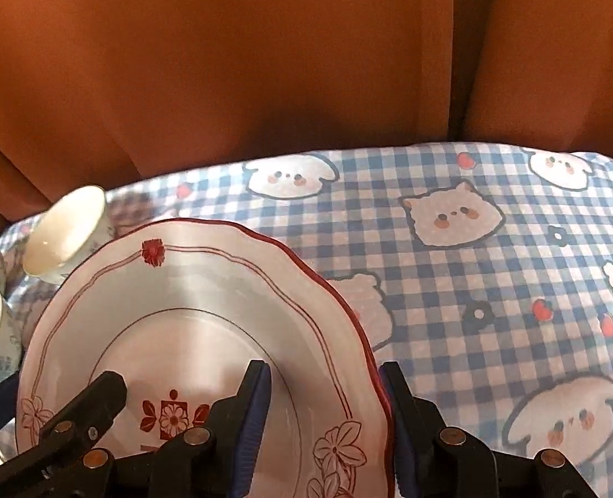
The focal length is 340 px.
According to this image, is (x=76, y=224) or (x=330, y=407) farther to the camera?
(x=76, y=224)

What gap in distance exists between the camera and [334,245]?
32.0 cm

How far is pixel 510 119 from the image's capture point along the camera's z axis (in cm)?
34.4

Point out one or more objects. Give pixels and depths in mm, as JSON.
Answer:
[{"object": "checked table", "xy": [518, 293], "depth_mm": 259}]

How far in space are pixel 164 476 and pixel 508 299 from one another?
28.9 cm

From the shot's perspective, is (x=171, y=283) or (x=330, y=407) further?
(x=171, y=283)

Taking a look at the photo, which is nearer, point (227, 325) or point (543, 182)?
point (227, 325)

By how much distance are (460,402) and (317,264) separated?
171mm

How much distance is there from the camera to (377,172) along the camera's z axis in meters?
0.369

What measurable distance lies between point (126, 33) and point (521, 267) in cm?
44.6

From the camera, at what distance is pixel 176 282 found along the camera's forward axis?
141 millimetres

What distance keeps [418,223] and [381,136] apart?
123 mm

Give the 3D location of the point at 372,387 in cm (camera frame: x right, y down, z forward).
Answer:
(1.9, 3.9, 9.1)

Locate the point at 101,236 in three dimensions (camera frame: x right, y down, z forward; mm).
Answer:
(-208, -18, 304)

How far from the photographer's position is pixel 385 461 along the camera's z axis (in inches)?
3.11

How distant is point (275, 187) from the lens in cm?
38.3

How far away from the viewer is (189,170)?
0.416 metres

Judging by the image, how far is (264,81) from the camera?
32.5 cm
